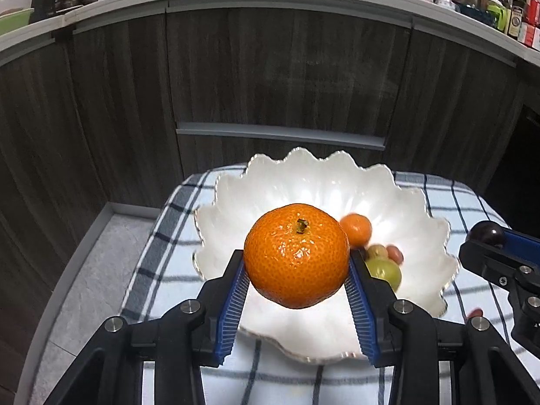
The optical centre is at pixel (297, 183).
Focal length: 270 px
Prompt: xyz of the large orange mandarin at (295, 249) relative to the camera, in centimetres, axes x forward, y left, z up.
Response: (9.8, 0.0, -2.2)

